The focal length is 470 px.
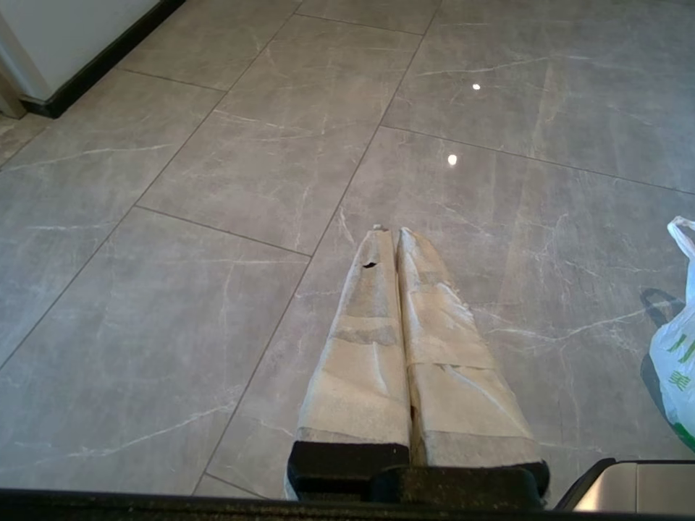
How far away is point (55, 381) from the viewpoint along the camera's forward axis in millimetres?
787

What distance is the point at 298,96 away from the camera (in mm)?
1232

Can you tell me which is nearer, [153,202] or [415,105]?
[153,202]

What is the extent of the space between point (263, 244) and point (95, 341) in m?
0.349

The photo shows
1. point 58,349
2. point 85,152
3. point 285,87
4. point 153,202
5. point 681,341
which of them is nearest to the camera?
point 681,341

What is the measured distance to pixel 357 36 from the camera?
1393 mm

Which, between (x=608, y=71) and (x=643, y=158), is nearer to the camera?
(x=643, y=158)

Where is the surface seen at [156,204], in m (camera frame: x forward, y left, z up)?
(1.016, 0.411, 0.120)

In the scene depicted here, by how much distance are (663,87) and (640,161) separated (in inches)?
12.49

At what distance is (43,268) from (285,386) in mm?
555

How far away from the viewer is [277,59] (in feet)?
4.374

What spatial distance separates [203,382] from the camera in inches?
30.69

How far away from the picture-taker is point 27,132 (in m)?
1.168

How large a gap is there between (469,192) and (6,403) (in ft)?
3.086

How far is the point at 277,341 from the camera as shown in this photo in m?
0.821

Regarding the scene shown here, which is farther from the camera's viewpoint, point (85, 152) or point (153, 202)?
point (85, 152)

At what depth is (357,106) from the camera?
1201 mm

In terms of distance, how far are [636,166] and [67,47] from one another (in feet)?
4.606

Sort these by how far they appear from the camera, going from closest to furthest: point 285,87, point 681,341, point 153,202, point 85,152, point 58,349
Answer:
point 681,341 → point 58,349 → point 153,202 → point 85,152 → point 285,87

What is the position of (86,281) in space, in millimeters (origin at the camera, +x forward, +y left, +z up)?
(904, 502, -41)

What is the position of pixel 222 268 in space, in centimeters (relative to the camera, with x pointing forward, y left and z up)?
(91.6, 24.3, -1.6)

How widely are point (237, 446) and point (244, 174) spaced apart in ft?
1.953

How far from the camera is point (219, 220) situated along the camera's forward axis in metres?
0.986
